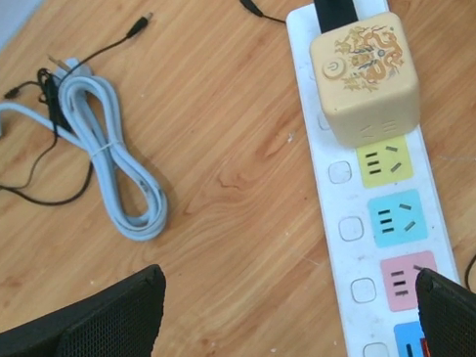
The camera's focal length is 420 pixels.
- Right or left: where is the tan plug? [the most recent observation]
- Right
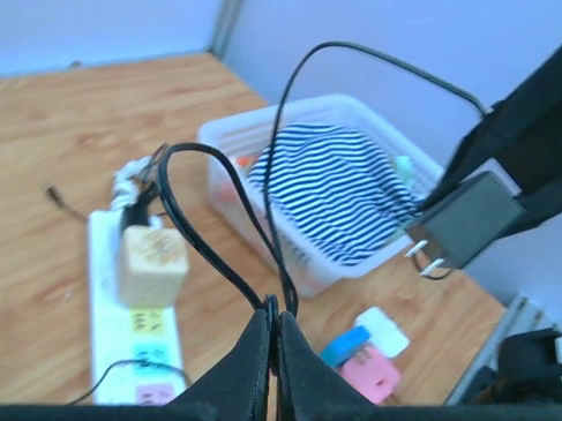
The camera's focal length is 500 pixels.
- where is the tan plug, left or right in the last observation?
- Left
